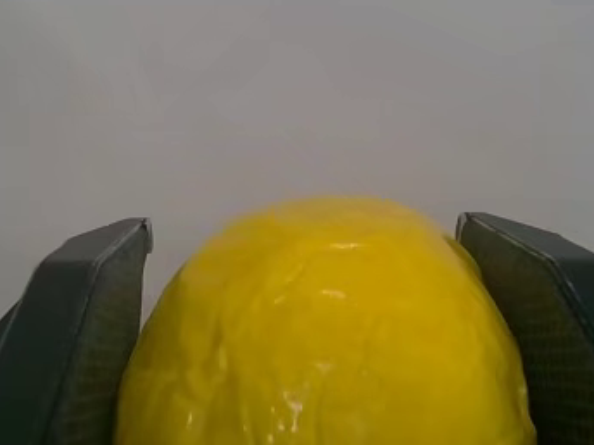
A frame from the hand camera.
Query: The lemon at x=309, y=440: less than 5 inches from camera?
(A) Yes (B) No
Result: (A) Yes
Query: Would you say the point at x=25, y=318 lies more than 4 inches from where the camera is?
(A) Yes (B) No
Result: (B) No
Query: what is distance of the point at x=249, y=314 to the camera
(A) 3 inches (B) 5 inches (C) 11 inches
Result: (A) 3 inches
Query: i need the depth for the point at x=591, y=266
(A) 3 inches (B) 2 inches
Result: (A) 3 inches
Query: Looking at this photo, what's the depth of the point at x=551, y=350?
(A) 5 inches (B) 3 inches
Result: (B) 3 inches
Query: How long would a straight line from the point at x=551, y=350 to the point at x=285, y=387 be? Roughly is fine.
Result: 1 inch
